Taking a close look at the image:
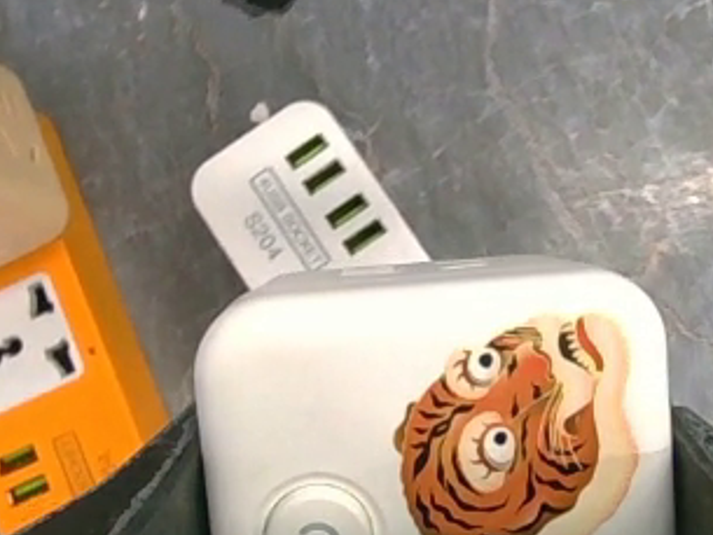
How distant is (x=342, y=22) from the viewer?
341 mm

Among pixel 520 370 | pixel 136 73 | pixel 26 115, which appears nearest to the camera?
pixel 520 370

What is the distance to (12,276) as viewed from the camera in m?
0.313

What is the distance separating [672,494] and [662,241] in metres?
0.207

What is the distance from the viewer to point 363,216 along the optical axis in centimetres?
29.9

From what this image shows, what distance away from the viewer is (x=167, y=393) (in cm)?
33.3

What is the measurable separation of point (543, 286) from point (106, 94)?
0.863 ft

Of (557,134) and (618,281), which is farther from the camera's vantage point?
(557,134)

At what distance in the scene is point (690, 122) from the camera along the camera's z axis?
31.5 centimetres

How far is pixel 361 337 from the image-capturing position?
0.117 m

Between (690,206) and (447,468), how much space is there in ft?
0.726

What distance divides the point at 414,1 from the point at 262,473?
0.249 meters

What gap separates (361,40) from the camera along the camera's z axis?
33.9 centimetres

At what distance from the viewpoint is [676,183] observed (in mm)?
313

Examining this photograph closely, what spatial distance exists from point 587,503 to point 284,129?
20.8cm

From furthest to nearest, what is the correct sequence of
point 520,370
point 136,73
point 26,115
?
point 136,73 > point 26,115 > point 520,370

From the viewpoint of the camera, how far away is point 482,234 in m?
0.322

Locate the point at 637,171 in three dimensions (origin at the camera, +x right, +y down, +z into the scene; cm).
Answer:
(9.0, -3.1, 31.6)

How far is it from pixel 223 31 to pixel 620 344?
0.258 metres

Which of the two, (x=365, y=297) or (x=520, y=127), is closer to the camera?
(x=365, y=297)

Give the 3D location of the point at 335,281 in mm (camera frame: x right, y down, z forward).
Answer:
(-2, 2, 133)

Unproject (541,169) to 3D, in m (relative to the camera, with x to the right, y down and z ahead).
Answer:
(0.060, -0.031, 0.322)

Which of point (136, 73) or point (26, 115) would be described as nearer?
point (26, 115)
